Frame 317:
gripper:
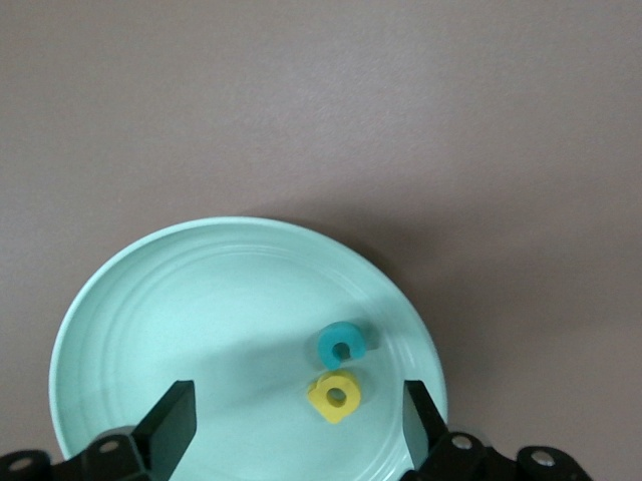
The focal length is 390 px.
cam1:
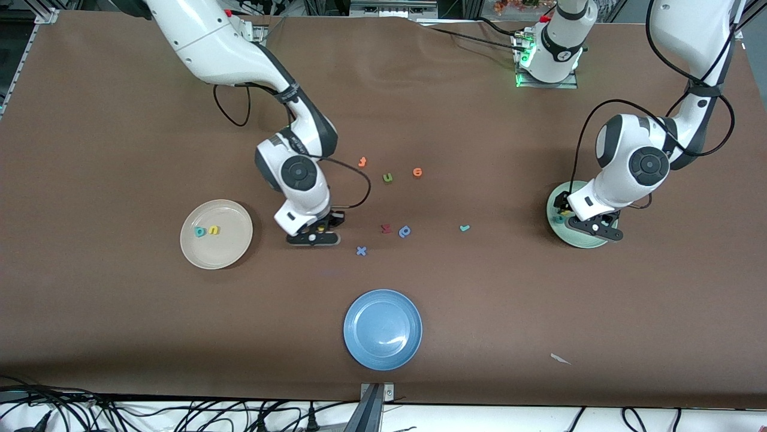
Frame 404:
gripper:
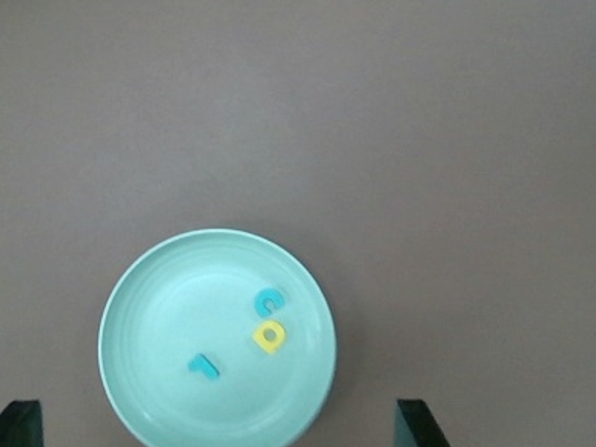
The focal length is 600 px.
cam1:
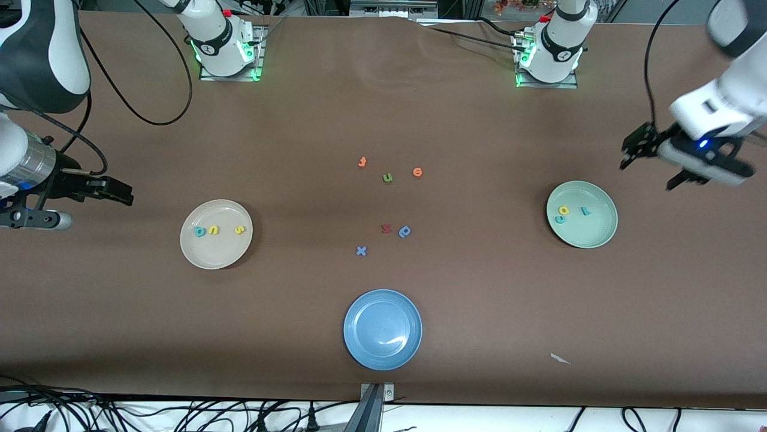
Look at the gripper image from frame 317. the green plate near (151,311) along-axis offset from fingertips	4.2 centimetres
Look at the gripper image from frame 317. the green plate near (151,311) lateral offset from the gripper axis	8.0 centimetres to the left
